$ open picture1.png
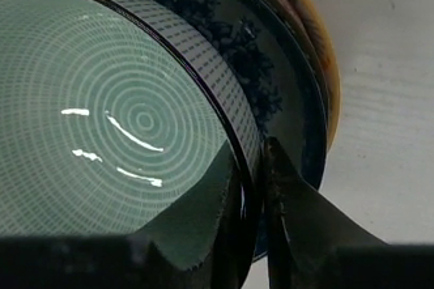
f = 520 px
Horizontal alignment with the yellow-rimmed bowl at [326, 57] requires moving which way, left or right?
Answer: right
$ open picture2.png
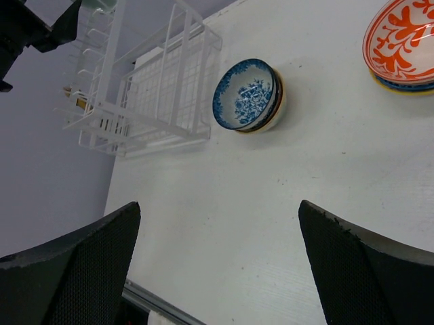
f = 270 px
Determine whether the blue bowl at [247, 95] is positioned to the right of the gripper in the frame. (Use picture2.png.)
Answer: yes
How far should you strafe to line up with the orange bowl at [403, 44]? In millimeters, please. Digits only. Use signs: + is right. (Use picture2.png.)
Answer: +216
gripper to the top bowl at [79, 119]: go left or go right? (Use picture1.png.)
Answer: left
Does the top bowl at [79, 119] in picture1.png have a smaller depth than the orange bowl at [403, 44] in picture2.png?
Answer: yes
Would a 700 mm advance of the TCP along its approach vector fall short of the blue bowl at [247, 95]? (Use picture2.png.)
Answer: no
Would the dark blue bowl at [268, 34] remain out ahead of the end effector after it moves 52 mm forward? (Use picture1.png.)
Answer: no
